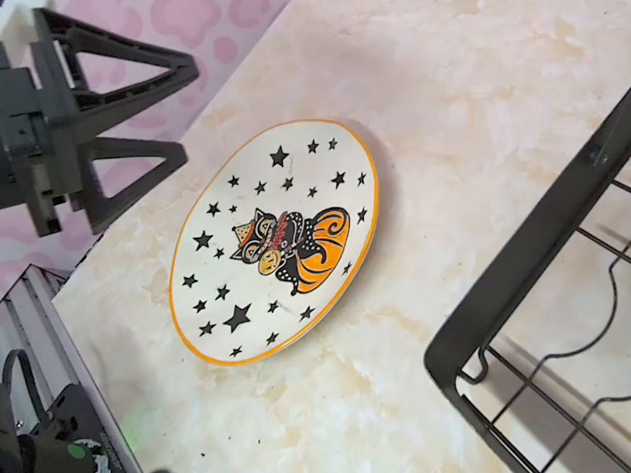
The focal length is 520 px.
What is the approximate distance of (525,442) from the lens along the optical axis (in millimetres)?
297

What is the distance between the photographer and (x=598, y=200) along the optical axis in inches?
12.80

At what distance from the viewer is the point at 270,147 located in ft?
1.757

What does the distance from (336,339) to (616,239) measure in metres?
0.214

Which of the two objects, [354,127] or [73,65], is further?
[354,127]

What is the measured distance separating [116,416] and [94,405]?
0.109ft

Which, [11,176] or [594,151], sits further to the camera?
[11,176]

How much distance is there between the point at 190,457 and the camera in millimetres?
443

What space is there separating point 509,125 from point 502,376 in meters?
0.187

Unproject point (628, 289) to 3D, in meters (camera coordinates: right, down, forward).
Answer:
(0.192, 0.031, 0.292)

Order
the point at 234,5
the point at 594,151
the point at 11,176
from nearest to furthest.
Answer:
the point at 594,151 → the point at 11,176 → the point at 234,5

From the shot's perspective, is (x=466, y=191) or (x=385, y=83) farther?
(x=385, y=83)

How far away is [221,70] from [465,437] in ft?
1.936

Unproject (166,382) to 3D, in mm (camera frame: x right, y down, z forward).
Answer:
(-123, 118, 495)

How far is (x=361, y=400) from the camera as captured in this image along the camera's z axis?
0.374m

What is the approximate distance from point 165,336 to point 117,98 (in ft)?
0.918

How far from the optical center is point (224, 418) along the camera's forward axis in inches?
17.37

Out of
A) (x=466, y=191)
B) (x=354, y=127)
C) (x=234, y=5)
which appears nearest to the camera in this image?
(x=466, y=191)

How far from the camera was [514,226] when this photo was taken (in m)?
0.357

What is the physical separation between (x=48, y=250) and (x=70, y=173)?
0.465 metres

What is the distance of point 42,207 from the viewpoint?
0.326 m

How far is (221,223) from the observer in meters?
0.531

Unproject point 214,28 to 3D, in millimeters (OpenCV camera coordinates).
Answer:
(-129, -264, 723)
